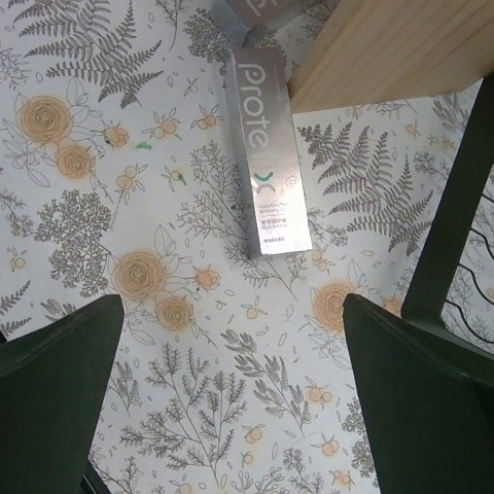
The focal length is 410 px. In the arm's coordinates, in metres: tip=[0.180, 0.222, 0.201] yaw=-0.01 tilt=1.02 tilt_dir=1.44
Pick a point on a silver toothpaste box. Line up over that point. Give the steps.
Silver toothpaste box: at (256, 84)
Spot straight below the gripper: (189, 306)
Error right in the picture ≈ 0.047 m
Error up in the picture ≈ 0.174 m
Picture right, in the arm's axes = (cos(yaw), sin(yaw)) = (cos(-0.01), sin(-0.01)) = (1.000, -0.010)
Picture up, in the arm's axes = (-sin(yaw), cos(yaw)) = (0.010, 1.000)
Move = error right * picture right + error up * picture up = 0.047 * (1.000, -0.010) + 0.174 * (0.010, 1.000) = (0.049, 0.174) m
Target = tip + move = (0.180, 0.222) + (0.049, 0.174) = (0.229, 0.396) m
Length of the move = sqrt(0.049^2 + 0.174^2) = 0.181 m
Lined up before moving (within 0.02 m)? 0.181 >= 0.02, so no
